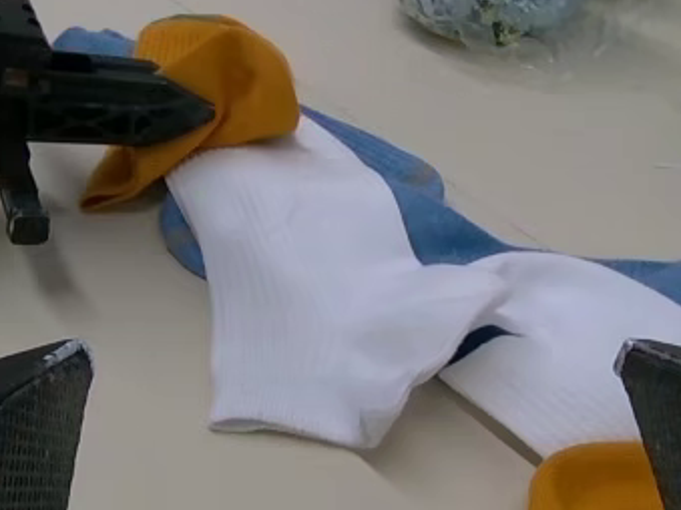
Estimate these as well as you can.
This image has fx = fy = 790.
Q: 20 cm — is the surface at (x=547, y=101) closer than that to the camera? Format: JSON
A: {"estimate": false}
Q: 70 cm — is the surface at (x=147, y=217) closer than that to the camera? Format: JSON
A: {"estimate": true}
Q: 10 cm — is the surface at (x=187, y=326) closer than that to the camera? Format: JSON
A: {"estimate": false}
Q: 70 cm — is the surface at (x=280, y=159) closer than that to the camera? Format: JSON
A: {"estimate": true}
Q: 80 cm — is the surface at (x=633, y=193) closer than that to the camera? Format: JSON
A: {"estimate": true}
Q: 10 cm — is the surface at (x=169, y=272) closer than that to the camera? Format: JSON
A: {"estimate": false}
